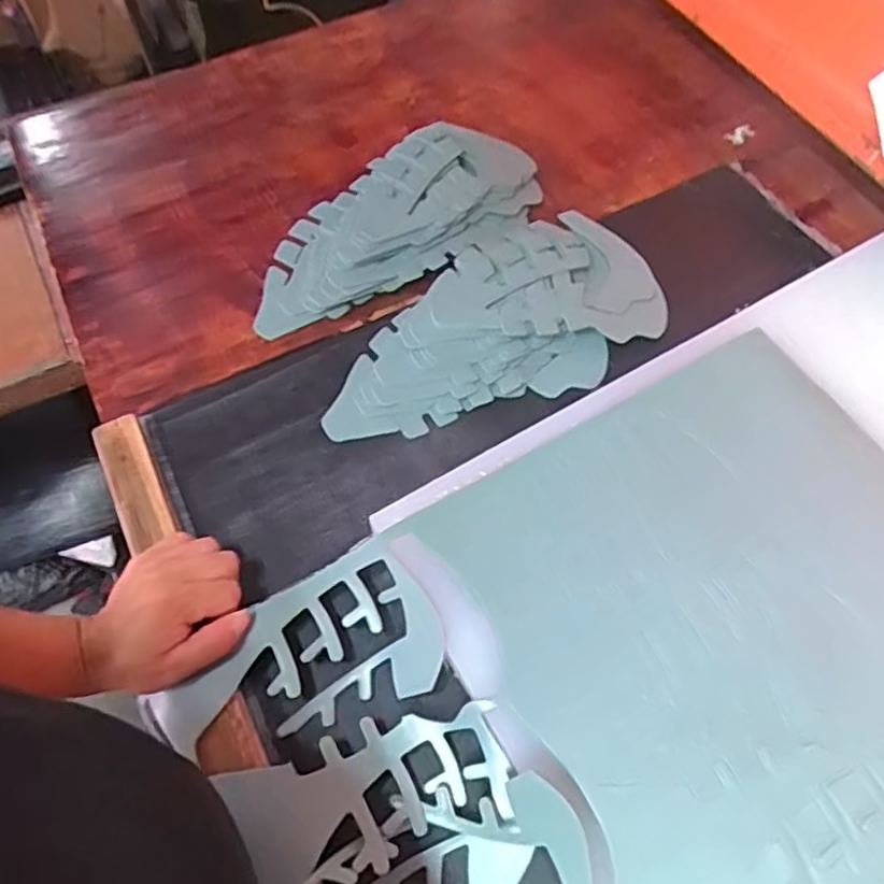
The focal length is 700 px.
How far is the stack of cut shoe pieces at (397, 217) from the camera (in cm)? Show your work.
Edge pixels: (253, 328), (530, 157)
Real span ≈ 29.3 cm
Apparent span = √((530 - 253)² + (328 - 157)²) = 326 px
Distance = focal length · real span / apparent span = 700 · 29.3 / 326 = 62.9 cm
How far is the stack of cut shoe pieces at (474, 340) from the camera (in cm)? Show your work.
Edge pixels: (321, 419), (668, 323)
Real span ≈ 29.1 cm
Apparent span = √((668 - 321)² + (419 - 323)²) = 360 px
Distance = focal length · real span / apparent span = 700 · 29.1 / 360 = 56.6 cm
